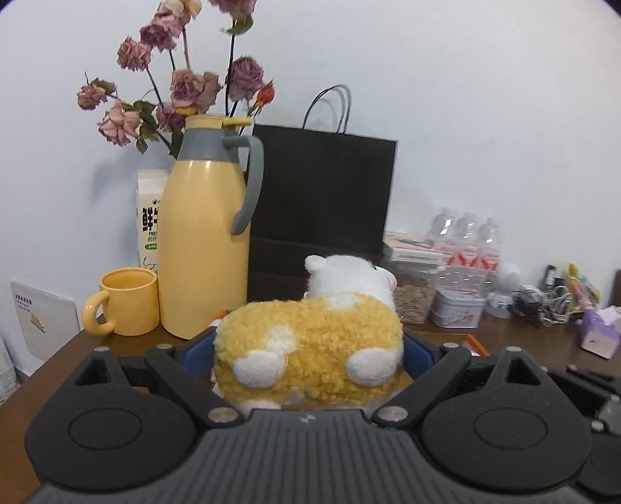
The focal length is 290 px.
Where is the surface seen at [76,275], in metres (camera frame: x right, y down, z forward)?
(-0.676, 0.048, 0.641)

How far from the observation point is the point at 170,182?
0.349 meters

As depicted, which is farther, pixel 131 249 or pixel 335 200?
pixel 131 249

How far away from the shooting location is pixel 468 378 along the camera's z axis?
0.082 meters

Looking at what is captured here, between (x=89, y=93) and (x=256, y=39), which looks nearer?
(x=89, y=93)

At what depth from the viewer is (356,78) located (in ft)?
1.722

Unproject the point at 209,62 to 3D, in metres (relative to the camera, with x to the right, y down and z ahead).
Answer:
(-0.221, -0.439, 0.510)

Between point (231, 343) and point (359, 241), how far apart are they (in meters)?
0.407

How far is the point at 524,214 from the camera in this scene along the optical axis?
594mm

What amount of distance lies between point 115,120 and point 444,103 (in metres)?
0.644

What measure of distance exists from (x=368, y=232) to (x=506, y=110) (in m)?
0.504

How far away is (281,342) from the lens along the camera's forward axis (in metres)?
0.116

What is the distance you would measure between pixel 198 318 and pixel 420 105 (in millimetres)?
598

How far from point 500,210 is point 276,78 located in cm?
60.4

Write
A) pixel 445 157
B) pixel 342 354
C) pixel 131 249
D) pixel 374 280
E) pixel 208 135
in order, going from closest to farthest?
pixel 342 354
pixel 374 280
pixel 208 135
pixel 445 157
pixel 131 249

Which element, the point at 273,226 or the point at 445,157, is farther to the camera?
the point at 445,157

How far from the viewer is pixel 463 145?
0.557 m

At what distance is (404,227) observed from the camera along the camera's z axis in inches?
24.01

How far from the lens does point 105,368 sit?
0.243 feet

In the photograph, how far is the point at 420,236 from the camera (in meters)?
0.614

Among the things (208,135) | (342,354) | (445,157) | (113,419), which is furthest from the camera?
(445,157)

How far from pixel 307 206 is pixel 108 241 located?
529mm

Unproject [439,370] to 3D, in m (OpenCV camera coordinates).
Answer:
(0.041, 0.035, 0.079)
